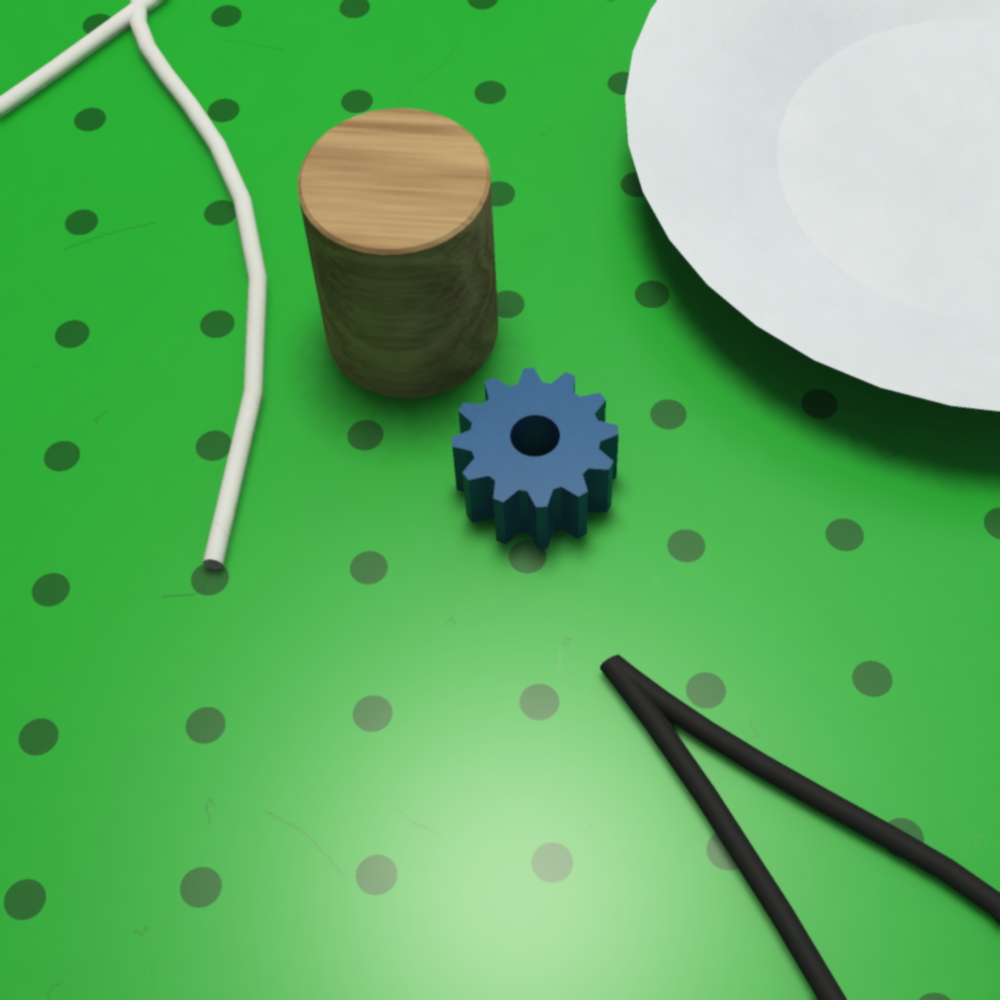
**Question:** If I'm looking through this camera, how far away is the cylinder @ (x=402, y=250)? I need it in millimetres.
**Answer:** 342 mm

**Question:** Measure the straight-line distance from pixel (x=952, y=169) to the gear @ (x=540, y=481). I need it in millimetres.
**Answer:** 136 mm

**Question:** Distance of the gear @ (x=540, y=481) from camera < 150 mm?
**Answer:** no

**Question:** Pixel (x=403, y=334) or pixel (x=19, y=14): which one is farther away from the camera?
**Answer:** pixel (x=19, y=14)

**Question:** dist the cylinder @ (x=402, y=250) to pixel (x=790, y=826)? I need it in millimetres.
**Answer:** 135 mm

**Question:** How far is pixel (x=171, y=762) away from pixel (x=403, y=334)? I need it in millimetres.
**Answer:** 100 mm

**Question:** Pixel (x=991, y=216) to pixel (x=19, y=14), how far? I need it in millimetres.
**Answer:** 253 mm

